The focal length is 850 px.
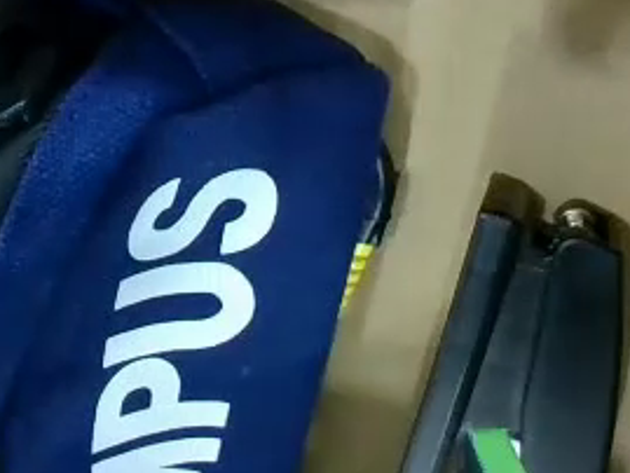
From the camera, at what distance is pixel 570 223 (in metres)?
0.192

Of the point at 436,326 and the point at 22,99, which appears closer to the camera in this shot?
the point at 22,99

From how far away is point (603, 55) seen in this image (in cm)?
18.6

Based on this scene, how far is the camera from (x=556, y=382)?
0.192 metres

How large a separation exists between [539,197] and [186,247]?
88 mm

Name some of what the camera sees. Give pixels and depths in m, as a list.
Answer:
- black stapler [532, 364]: 0.193 m
- navy pouch [172, 340]: 0.173 m

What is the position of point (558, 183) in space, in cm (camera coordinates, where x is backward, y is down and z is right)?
(-19.8, -1.2, 5.9)

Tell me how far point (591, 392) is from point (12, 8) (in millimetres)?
150

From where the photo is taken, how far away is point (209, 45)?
15.4cm

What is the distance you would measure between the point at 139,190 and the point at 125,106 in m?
0.017

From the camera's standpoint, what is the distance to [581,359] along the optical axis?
0.190m

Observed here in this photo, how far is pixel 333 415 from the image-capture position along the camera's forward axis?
0.786 ft

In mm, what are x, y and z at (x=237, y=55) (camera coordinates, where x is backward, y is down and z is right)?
(-158, -34, -14)

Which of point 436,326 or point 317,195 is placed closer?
point 317,195

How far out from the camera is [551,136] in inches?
7.70

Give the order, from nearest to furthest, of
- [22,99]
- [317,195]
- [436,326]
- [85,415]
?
[22,99] < [85,415] < [317,195] < [436,326]

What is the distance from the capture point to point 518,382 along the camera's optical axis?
0.197m
